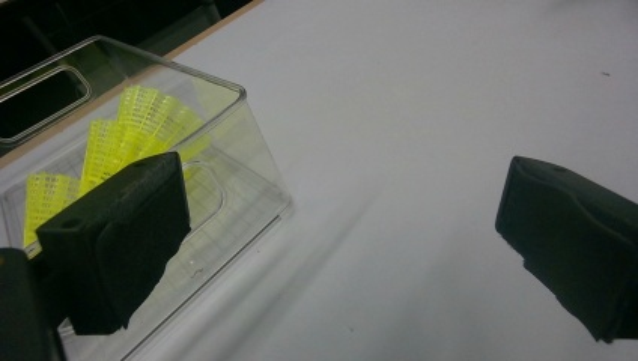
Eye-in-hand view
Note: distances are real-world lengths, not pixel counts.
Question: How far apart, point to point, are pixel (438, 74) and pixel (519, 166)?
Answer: Straight-line distance, pixel (438, 74) to pixel (519, 166): 196 mm.

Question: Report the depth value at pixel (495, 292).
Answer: The image puts pixel (495, 292) at a depth of 136 mm.

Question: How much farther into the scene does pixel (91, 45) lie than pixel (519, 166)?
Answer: Taking pixel (519, 166) as the reference, pixel (91, 45) is farther away by 215 mm.

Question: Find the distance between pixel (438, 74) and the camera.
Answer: The distance between the lens and pixel (438, 74) is 254 mm.

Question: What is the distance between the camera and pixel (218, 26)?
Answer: From the viewpoint of this photo, pixel (218, 26) is 539 mm away.

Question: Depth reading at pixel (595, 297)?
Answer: The camera sees pixel (595, 297) at a depth of 64 mm.

